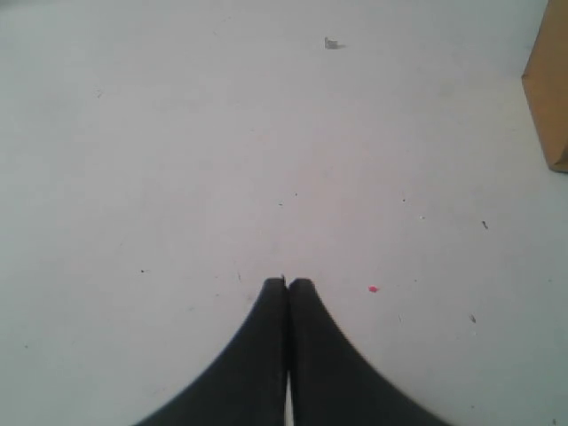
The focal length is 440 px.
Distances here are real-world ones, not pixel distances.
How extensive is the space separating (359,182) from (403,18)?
24.0cm

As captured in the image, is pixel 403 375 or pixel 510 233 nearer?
pixel 403 375

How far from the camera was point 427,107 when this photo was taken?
34.7 cm

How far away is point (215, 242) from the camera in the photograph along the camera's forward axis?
268 millimetres

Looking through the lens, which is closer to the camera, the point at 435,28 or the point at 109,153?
the point at 109,153

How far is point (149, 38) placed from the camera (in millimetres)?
463

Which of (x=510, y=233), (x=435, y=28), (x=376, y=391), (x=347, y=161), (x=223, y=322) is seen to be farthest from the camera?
(x=435, y=28)

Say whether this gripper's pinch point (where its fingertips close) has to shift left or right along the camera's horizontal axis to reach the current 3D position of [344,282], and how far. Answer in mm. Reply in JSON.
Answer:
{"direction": "right", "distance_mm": 33}

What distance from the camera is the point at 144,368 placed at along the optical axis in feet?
0.700

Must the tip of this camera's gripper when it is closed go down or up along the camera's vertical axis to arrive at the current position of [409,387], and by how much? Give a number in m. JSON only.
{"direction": "down", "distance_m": 0.055}

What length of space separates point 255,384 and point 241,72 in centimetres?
36.5

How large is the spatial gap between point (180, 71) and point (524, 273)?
32.8cm

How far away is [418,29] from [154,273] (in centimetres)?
34.2

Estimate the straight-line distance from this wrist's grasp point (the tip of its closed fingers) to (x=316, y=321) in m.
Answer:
0.029

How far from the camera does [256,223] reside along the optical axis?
277 mm

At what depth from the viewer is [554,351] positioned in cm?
20.6

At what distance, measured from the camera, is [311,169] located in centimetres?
30.9

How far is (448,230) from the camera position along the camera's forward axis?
262 mm

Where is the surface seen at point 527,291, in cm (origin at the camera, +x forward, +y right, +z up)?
(22.9, 12.7, -5.1)

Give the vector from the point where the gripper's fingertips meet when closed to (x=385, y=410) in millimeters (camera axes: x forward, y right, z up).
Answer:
(-58, 13, 1)

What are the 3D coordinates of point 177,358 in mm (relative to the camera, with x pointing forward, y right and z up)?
(216, -52, -81)

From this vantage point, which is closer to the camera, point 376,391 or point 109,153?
point 376,391

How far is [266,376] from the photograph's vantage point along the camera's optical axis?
7.2 centimetres

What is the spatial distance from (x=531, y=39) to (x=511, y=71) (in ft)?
0.189

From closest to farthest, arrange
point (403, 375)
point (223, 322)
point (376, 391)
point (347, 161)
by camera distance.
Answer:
point (376, 391) → point (403, 375) → point (223, 322) → point (347, 161)

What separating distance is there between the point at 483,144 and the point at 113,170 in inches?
10.58

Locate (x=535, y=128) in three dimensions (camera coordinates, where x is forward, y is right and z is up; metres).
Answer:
(0.320, 0.183, 0.047)
